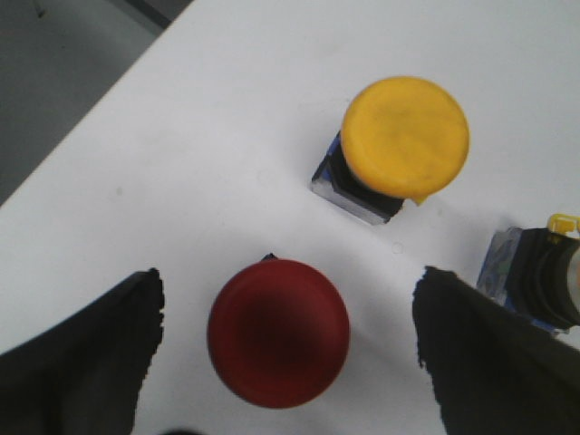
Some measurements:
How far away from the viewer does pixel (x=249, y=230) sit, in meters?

Around 0.198 m.

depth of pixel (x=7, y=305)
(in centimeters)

18.8 cm from the camera.

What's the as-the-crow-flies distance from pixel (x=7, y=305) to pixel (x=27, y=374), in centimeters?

approx 14.5 cm

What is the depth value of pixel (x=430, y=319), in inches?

Roughly 4.7 in.

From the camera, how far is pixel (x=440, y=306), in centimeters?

Somewhere near 11.3 cm.

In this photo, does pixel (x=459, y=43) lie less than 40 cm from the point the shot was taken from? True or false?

true

